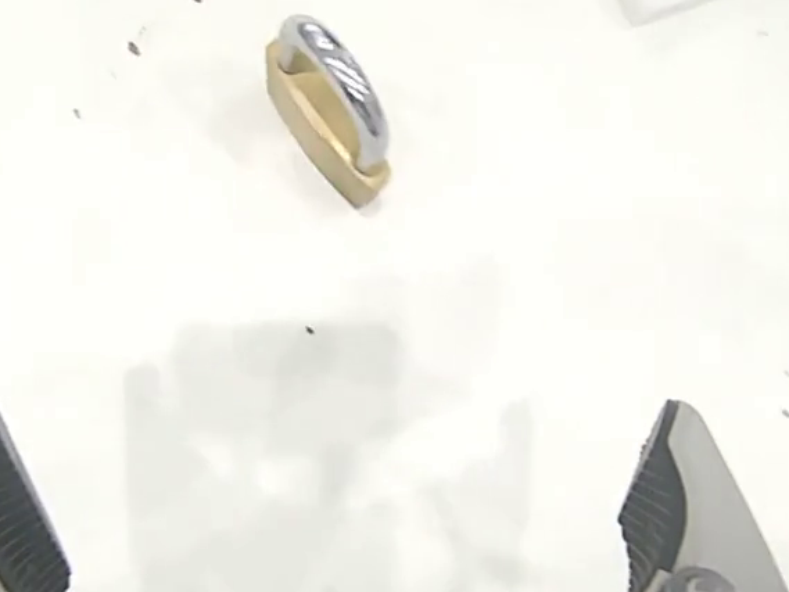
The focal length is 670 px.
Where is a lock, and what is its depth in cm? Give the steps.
Pixel: (327, 111)
Edges: (279, 30), (384, 187)
Apparent span = √((384 - 279)² + (187 - 30)²) = 189 px
True span ≈ 5.0 cm
Depth = focal length × true span / apparent span = 670 × 5.0 / 189 = 17.7 cm
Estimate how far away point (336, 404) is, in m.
0.21
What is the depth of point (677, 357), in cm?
21.9
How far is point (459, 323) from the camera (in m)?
0.21
